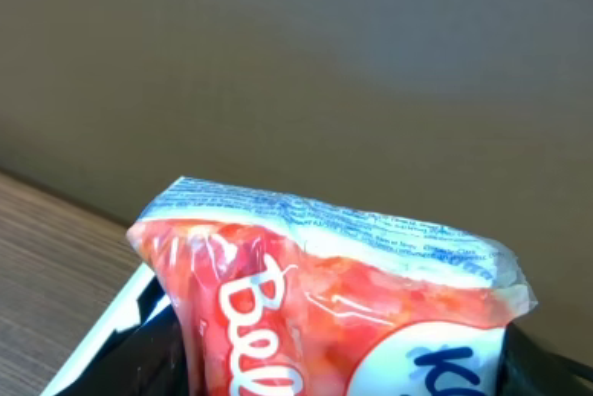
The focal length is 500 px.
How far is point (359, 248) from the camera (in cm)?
8.9
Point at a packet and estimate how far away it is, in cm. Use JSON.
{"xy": [346, 306], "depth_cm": 8.2}
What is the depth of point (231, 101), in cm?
20.7
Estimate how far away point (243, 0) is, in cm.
18.0
